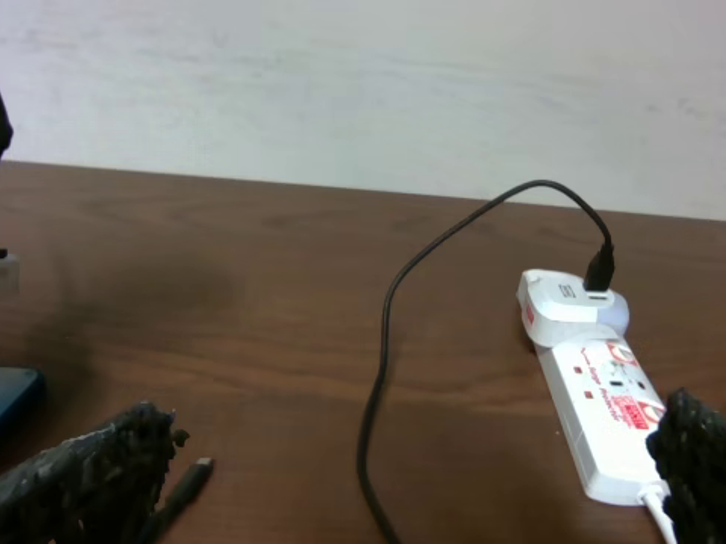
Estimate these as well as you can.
Q1. Need depth of pixel (276, 250) from the camera. Tell me briefly.
A1. It's roughly 47.8 cm from the lens.

Q2. Pixel (35, 132) from pixel (276, 250), distance? Tell me briefly.
A2. I'd say 36.3 cm.

Q3. Depth-wise, how much farther is pixel (35, 132) than pixel (702, 442)? Tell me briefly.
A3. Roughly 53.6 cm.

Q4. Along the viewing direction, how far away is pixel (248, 452)? Tell me briefly.
A4. Approximately 28.4 cm.

Q5. Estimate how far pixel (357, 182) lies from pixel (702, 442) in the physical scene. Tell me briefly.
A5. That's roughly 54.6 cm.

Q6. distance camera pixel (256, 130)
Tell me briefly.
A6. About 58.1 cm from the camera.

Q7. Find the depth of pixel (357, 182). Tell me briefly.
A7. Depth: 60.0 cm.

